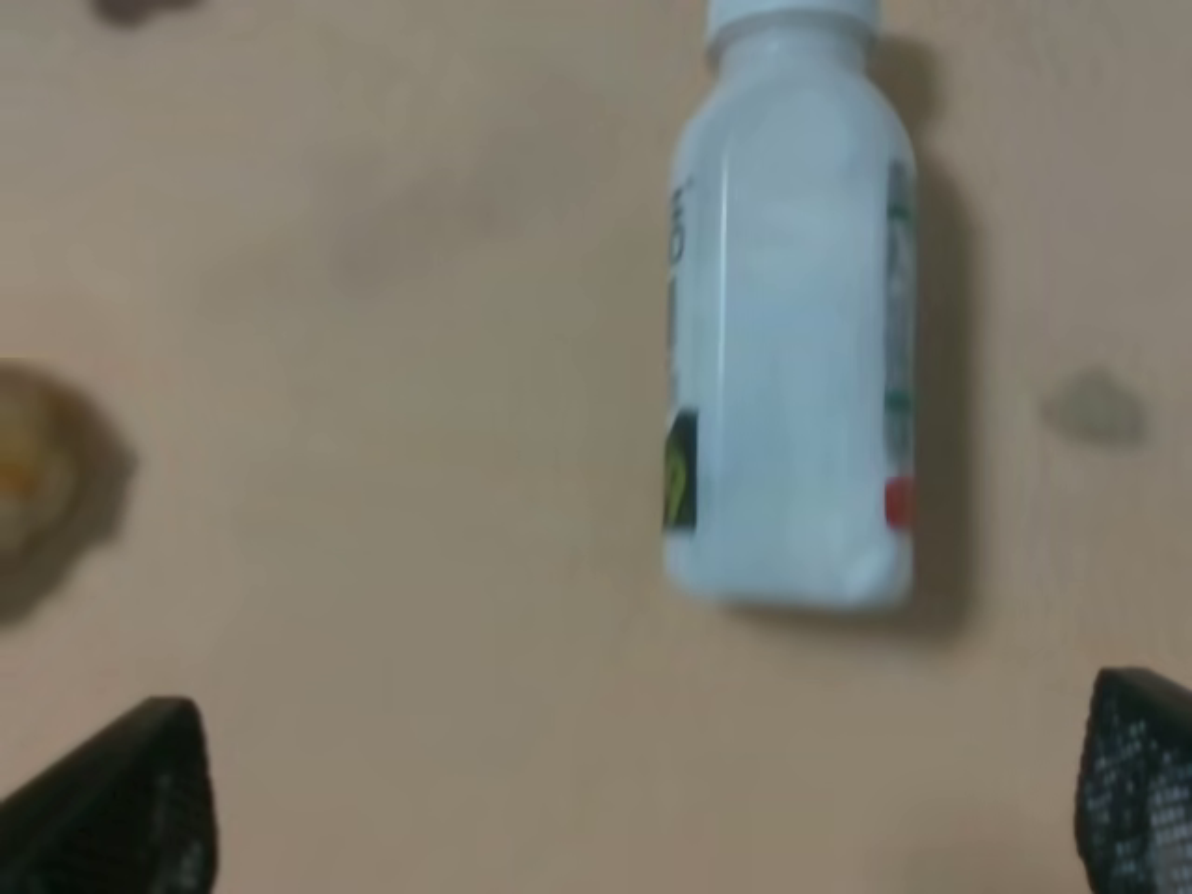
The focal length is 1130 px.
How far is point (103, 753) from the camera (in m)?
0.09
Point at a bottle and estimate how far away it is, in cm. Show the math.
Location: (792, 187)
Endpoints: (669, 303), (913, 306)
Size in the image = √((913 − 669)² + (306 − 303)²) = 244 px
Real size ≈ 5.5 cm
Depth = focal length × real size ÷ size in the image = 1130 × 5.5 ÷ 244 = 25.5 cm
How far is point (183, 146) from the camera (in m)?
0.32
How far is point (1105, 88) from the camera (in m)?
0.29
